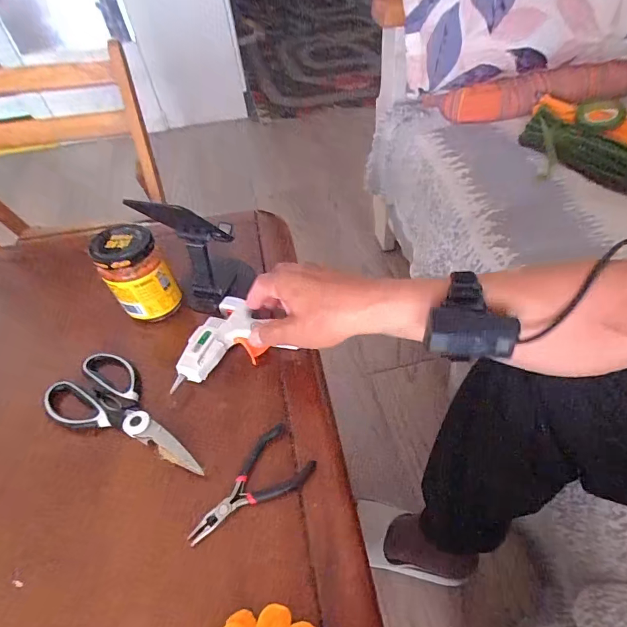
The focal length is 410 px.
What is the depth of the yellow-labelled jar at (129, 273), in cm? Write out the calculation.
Edge pixels: (111, 226), (160, 320)
Actual size parallel to the image plane ≈ 12.0 cm
Size in pixels = √((160 − 111)² + (320 − 226)²) = 106 px
Depth = focal length × actual size ÷ size in pixels = 410 × 12.0 ÷ 106 = 46.4 cm
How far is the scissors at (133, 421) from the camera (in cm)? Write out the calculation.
Edge pixels: (44, 410), (202, 467)
Actual size parallel to the image plane ≈ 16.9 cm
Size in pixels = √((202 − 44)² + (467 − 410)²) = 168 px
Depth = focal length × actual size ÷ size in pixels = 410 × 16.9 ÷ 168 = 41.2 cm
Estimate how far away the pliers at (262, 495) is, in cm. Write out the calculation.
Edge pixels: (282, 423), (191, 546)
Actual size parallel to the image plane ≈ 13.7 cm
Size in pixels = √((282 − 191)² + (546 − 423)²) = 153 px
Depth = focal length × actual size ÷ size in pixels = 410 × 13.7 ÷ 153 = 36.7 cm
